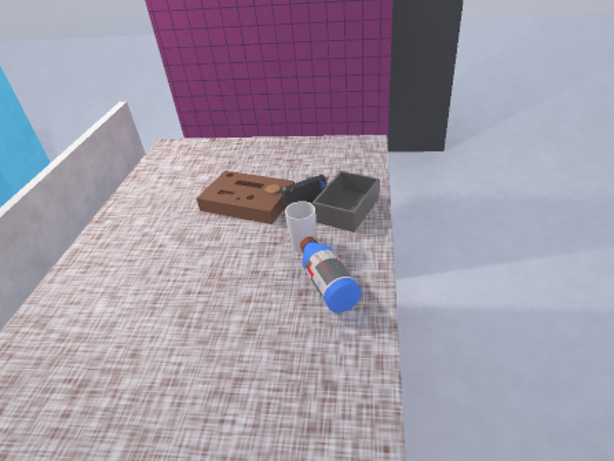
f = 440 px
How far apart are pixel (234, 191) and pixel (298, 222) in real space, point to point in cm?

22.6 cm

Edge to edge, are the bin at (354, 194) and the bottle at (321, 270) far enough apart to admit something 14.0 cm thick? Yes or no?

No

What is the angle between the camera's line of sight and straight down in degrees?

52°

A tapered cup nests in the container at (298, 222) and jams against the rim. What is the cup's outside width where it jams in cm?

4.9 cm

